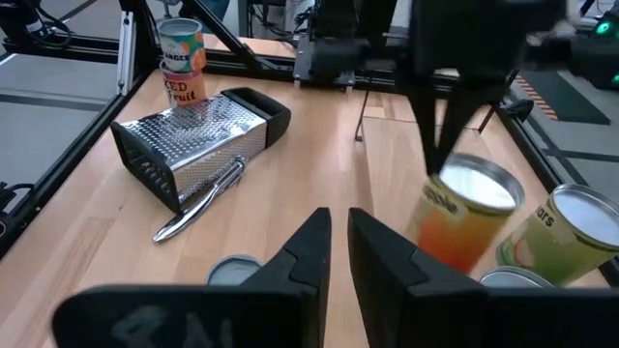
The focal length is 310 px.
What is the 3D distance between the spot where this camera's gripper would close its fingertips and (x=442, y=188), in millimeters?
157

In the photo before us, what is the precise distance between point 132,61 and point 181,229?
14.30 inches

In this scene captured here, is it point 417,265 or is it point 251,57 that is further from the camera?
point 251,57

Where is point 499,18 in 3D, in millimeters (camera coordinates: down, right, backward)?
(-70, 86, -141)

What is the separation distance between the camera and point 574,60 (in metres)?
0.183

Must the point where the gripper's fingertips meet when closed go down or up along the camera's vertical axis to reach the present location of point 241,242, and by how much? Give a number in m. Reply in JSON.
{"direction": "down", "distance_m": 0.064}

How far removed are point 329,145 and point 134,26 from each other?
16.23 inches

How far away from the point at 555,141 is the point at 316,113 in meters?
2.232

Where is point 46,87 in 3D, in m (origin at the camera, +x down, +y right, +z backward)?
(-0.505, -1.514, -1.811)

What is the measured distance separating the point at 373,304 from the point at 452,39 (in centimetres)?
13.5

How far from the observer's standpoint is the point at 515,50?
0.146 meters

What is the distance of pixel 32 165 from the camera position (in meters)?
0.449

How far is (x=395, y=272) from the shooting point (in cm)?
6.5

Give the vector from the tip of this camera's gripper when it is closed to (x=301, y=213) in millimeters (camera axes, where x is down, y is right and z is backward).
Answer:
(33, -20, -314)

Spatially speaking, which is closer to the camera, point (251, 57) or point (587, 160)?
point (251, 57)

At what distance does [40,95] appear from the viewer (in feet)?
5.755

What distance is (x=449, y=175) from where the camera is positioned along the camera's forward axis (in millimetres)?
244

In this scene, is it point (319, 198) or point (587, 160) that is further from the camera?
point (587, 160)

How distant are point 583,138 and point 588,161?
0.923ft

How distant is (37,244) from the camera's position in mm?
355

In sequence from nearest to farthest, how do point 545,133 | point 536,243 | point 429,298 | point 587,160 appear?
point 429,298
point 536,243
point 587,160
point 545,133

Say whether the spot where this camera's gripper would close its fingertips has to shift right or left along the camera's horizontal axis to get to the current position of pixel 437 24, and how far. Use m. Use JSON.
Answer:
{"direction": "right", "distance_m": 0.053}

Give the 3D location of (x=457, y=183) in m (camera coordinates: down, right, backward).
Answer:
(0.006, 0.113, -0.238)

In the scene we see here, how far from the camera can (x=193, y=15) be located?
562 millimetres

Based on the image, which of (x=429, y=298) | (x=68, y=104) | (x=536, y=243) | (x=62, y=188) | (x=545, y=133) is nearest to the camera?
(x=429, y=298)

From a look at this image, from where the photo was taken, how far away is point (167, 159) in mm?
365

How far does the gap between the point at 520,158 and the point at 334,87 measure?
0.365 metres
